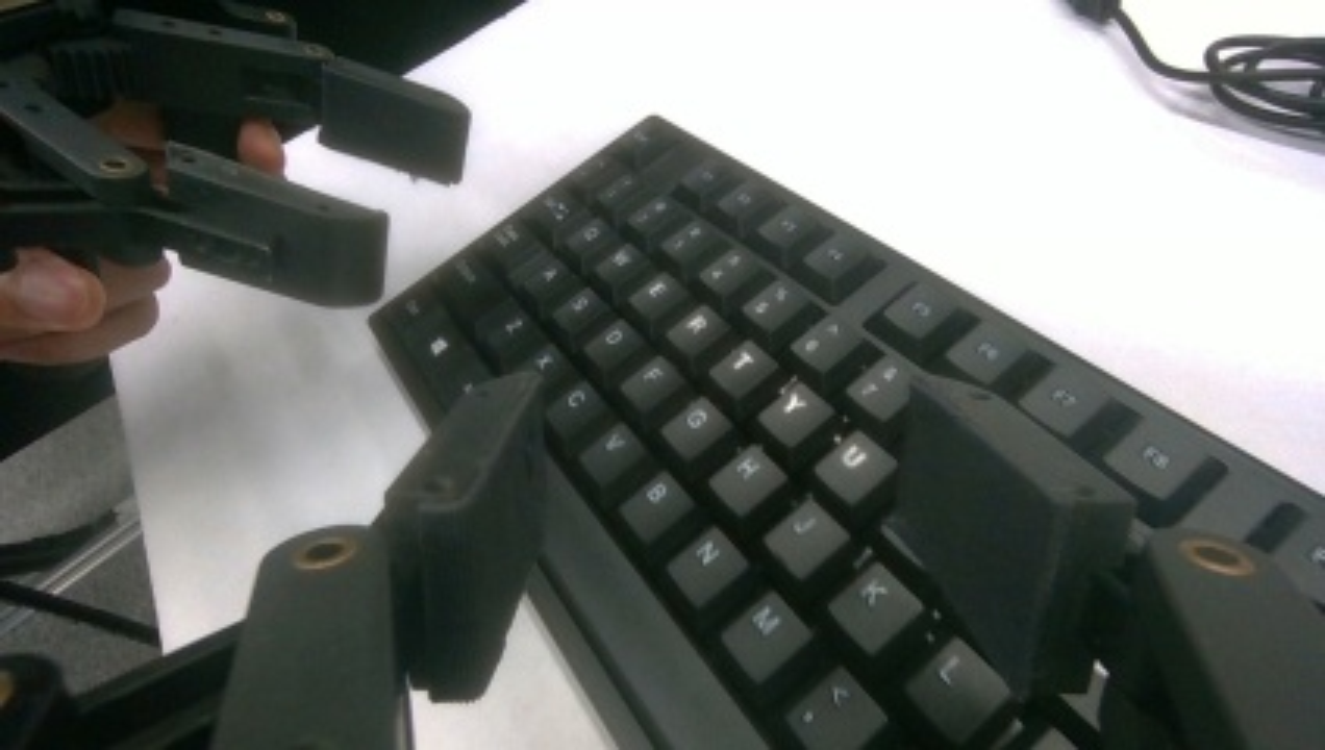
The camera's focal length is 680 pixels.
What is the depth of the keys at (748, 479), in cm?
15.4
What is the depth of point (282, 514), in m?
0.21
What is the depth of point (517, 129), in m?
0.31
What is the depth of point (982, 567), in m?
0.08
